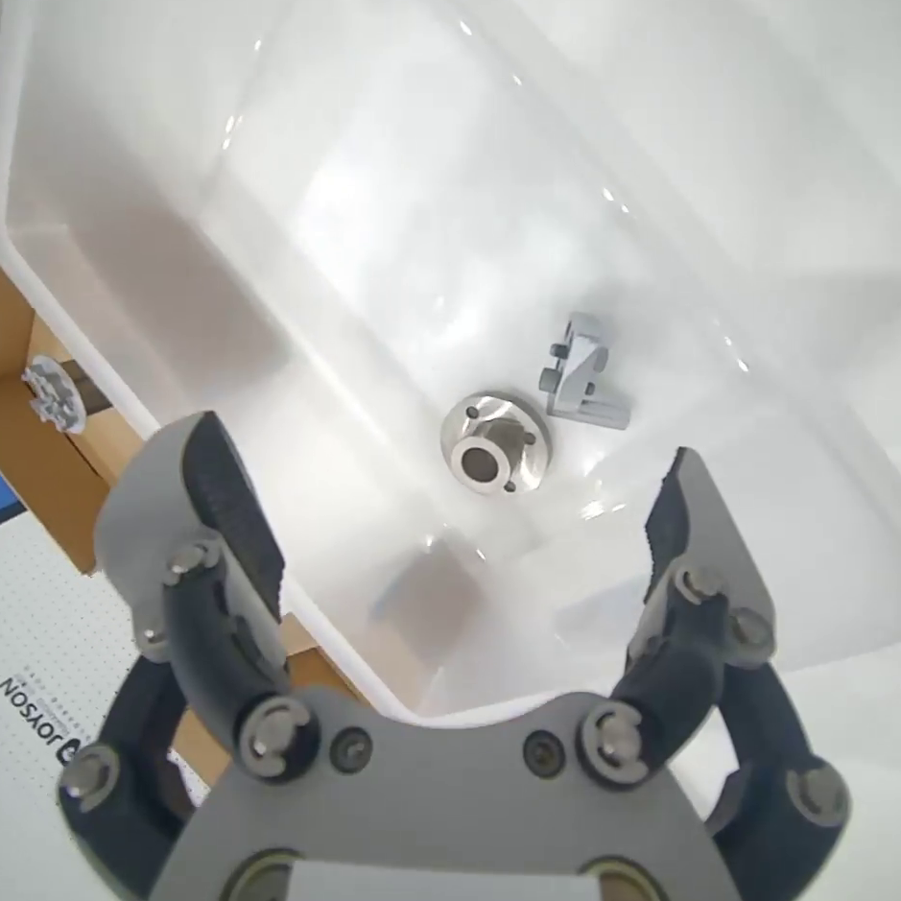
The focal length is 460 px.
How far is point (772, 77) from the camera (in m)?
0.128
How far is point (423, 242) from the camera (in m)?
0.198
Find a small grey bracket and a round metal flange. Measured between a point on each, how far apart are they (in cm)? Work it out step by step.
Small grey bracket: pixel (586, 372), depth ≈ 18.2 cm
Round metal flange: pixel (494, 441), depth ≈ 20.9 cm
Offset in the image plane ≈ 4.3 cm
Depth offset = 20.9 − 18.2 = 2.7 cm
Total distance = √(offset in the image plane² + depth offset²) = √(4.3² + 2.7²) = 5.1 cm
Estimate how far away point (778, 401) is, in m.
0.165
